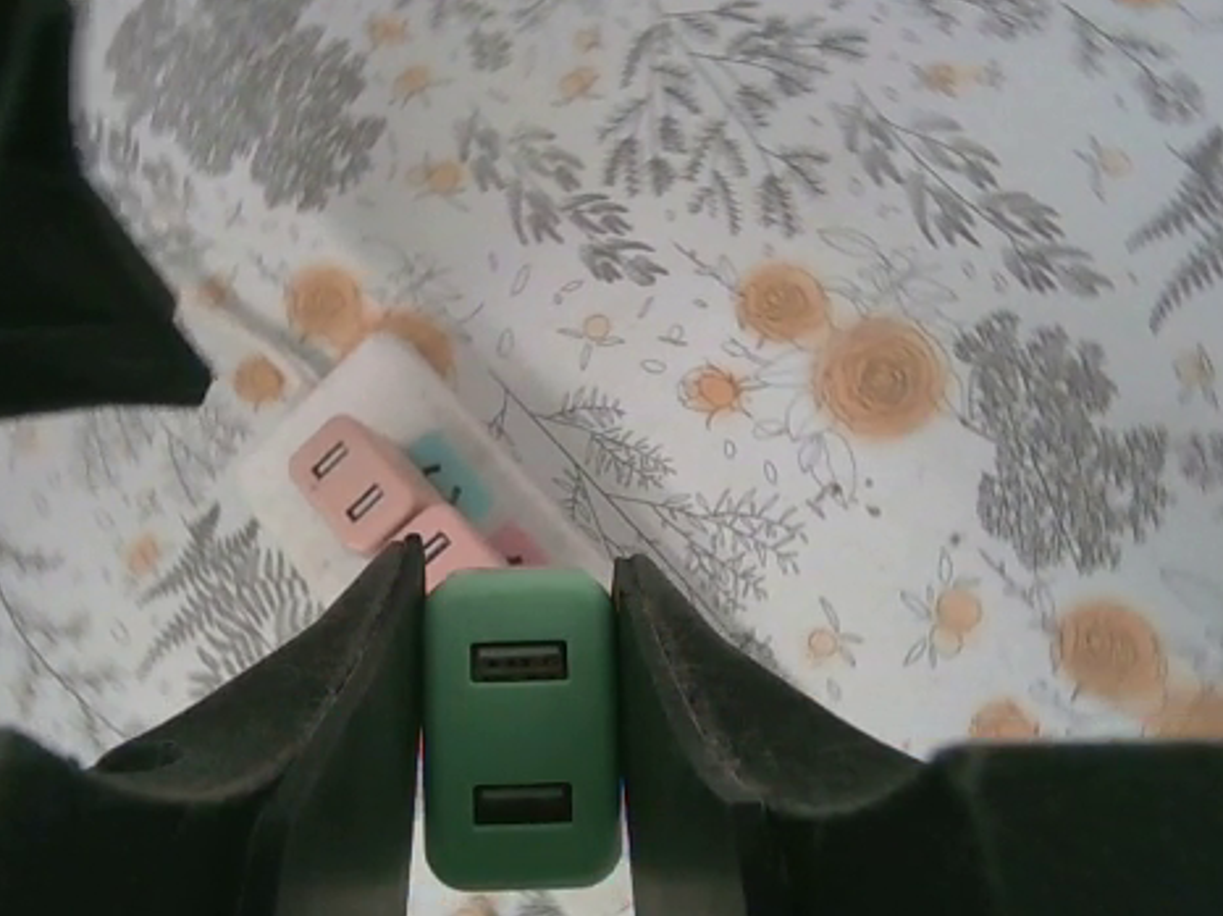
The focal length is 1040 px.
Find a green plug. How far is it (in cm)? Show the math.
Location: (520, 667)
Endpoints: (514, 571), (525, 889)
Size in pixels = √((525 − 514)² + (889 − 571)²) = 318 px
Real size ≈ 4.0 cm
Distance from the camera = focal length × real size / size in pixels = 1040 × 4.0 / 318 = 13.1 cm
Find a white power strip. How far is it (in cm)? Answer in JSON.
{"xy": [381, 384], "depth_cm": 35.3}
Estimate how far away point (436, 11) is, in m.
0.422
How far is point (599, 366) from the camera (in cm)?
36.7
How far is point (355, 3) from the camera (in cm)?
43.4
